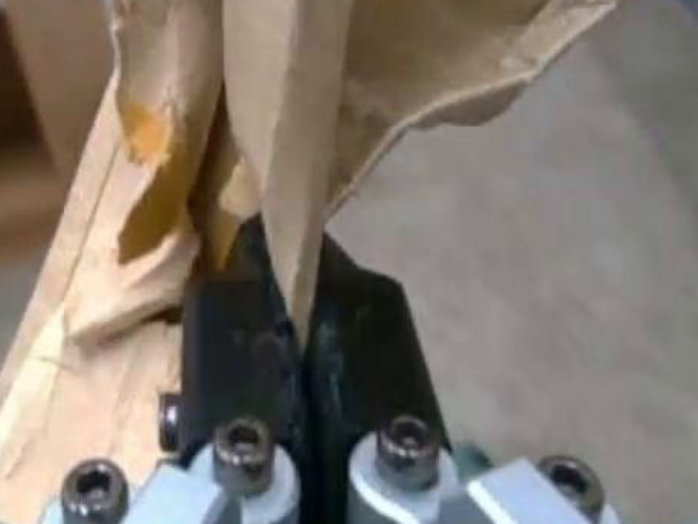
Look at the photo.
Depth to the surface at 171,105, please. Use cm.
about 13.8cm
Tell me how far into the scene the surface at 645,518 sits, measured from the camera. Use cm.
about 56.8cm
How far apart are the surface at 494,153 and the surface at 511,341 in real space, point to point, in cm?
about 26.9cm
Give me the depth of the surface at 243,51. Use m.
about 0.118m
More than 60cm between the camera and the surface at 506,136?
yes
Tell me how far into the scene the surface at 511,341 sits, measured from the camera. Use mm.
about 710mm
